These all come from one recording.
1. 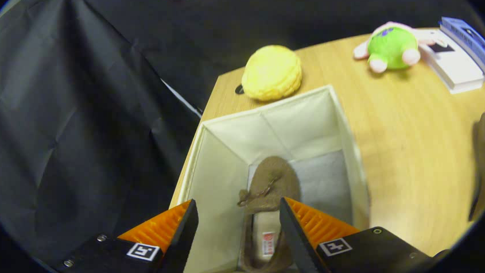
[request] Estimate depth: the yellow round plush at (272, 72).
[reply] 384 mm
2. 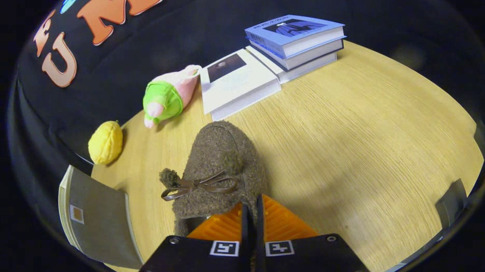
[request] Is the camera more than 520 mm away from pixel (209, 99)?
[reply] no
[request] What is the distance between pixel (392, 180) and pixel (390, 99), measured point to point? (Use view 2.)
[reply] 163 mm
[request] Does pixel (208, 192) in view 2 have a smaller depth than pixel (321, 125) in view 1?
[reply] yes
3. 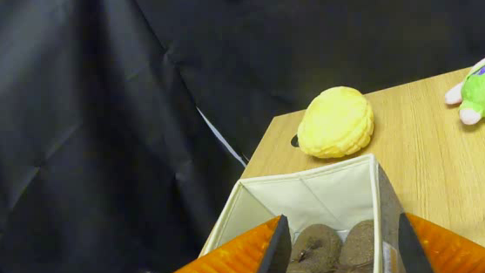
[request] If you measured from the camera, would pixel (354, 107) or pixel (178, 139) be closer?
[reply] pixel (354, 107)
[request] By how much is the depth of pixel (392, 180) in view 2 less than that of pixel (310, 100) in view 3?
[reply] 696 mm
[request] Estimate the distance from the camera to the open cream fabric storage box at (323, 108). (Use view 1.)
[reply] 217 mm
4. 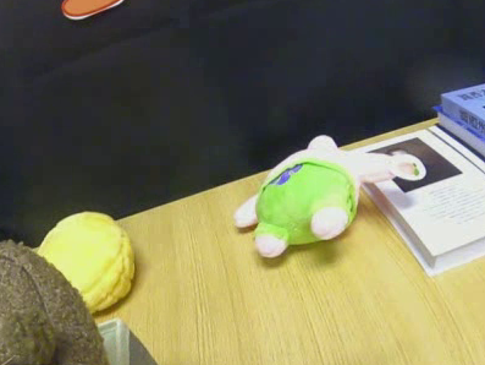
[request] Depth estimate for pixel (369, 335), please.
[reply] 366 mm
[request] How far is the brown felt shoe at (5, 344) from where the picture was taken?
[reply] 107 mm
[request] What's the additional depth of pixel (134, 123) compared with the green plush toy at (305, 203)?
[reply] 250 mm
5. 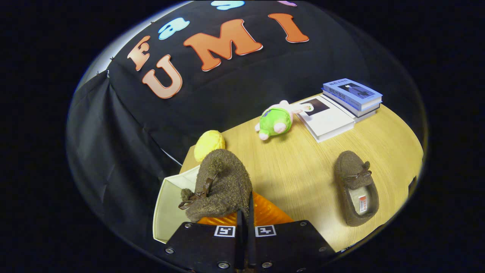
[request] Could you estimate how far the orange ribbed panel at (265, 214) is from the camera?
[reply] 91 mm
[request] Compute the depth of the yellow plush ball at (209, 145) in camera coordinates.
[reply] 486 mm
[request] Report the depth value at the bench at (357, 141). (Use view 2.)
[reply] 198 mm
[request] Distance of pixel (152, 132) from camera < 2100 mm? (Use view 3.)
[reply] yes
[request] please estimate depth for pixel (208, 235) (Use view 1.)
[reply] 226 mm
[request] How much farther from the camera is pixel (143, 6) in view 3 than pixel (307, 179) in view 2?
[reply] 657 mm
